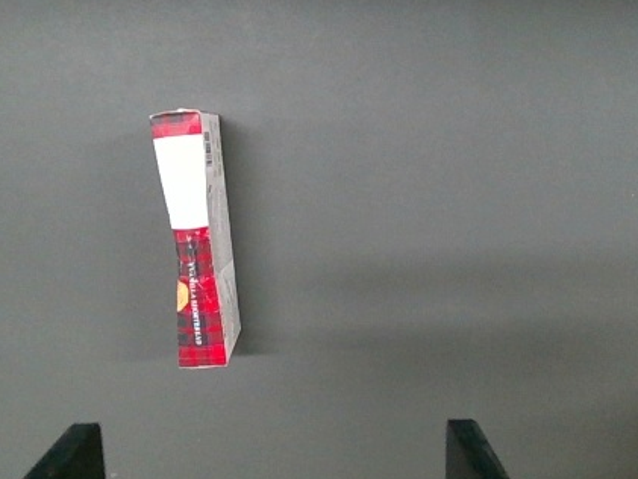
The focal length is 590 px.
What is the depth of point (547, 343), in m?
0.563
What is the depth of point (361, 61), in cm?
51.5
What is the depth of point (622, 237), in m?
0.544
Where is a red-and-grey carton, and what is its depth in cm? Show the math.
Position in the image: (197, 240)
Edge pixels: (183, 109), (212, 366)
Apparent size = √((212 − 183)² + (366 − 109)²) = 259 px
Actual size ≈ 21.0 cm
Depth = focal length × actual size / apparent size = 590 × 21.0 / 259 = 47.8 cm
